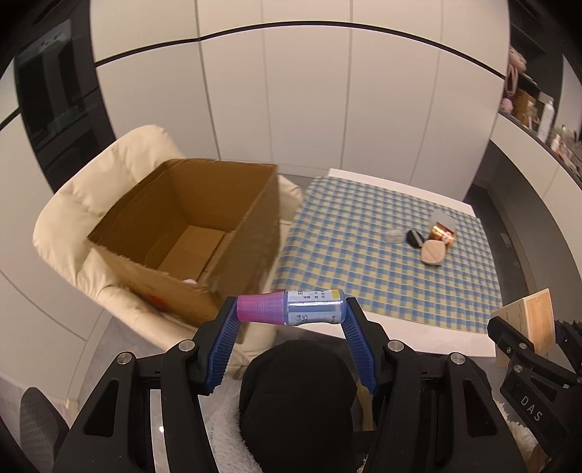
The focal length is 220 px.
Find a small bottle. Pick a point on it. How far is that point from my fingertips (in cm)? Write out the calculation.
Where the fingertips would meet: pixel (289, 305), depth ≈ 13.1 cm
Small bottle: pixel (291, 307), depth ≈ 10.8 cm
Ahead = object depth − fingertip depth = 10.8 − 13.1 = -2.3 cm
Right of the fingertips ≈ 0.1 cm
Down from the fingertips ≈ -0.5 cm
Total distance = √(ahead² + right² + down²) = √((-2.3)² + 0.1² + (-0.5)²) = 2.4 cm
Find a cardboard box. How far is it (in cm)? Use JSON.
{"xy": [200, 222], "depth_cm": 57.9}
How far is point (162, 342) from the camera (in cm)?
27.9
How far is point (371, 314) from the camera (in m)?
0.387
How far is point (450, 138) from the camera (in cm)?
92.1
